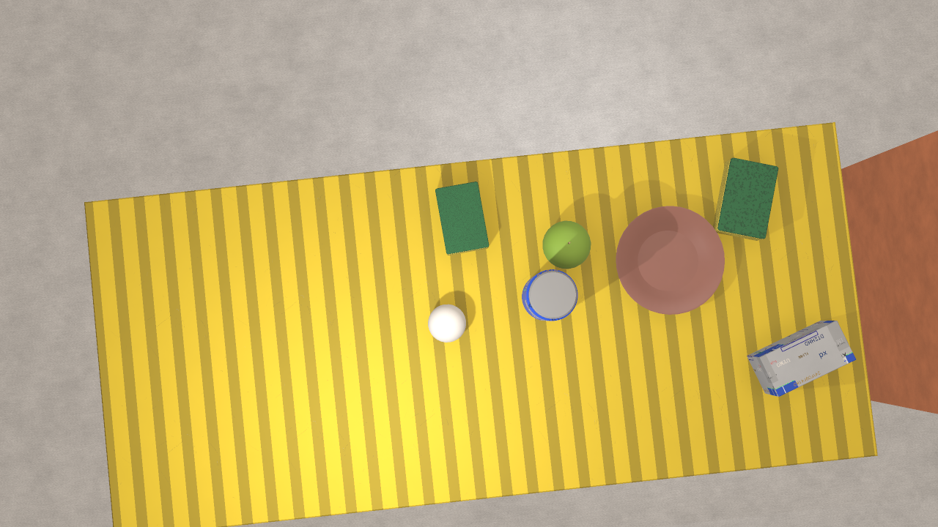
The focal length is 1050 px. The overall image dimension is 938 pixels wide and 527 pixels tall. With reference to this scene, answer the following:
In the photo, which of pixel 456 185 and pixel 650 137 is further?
pixel 650 137

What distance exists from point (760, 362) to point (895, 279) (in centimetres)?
79.1

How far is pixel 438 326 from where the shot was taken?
1529 millimetres

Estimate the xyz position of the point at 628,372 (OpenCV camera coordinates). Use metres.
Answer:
(0.240, 0.165, 1.580)

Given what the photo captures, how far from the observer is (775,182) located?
5.104 ft

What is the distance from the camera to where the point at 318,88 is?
2.488m

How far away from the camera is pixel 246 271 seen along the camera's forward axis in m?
1.586

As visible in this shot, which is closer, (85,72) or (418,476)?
(418,476)

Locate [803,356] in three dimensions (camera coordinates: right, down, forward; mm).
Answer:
(482, 134, 1510)

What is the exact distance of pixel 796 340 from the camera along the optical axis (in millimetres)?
1511

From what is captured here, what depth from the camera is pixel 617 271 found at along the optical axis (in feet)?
5.138

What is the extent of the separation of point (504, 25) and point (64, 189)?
111.2cm

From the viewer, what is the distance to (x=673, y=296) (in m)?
1.578

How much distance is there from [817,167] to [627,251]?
1.049 ft

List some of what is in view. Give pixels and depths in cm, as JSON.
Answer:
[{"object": "ball", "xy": [447, 323], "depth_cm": 152.6}, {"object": "sponge", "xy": [462, 218], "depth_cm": 155.3}]

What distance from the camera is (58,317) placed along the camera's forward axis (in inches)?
96.76

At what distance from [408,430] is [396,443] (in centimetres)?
2.8
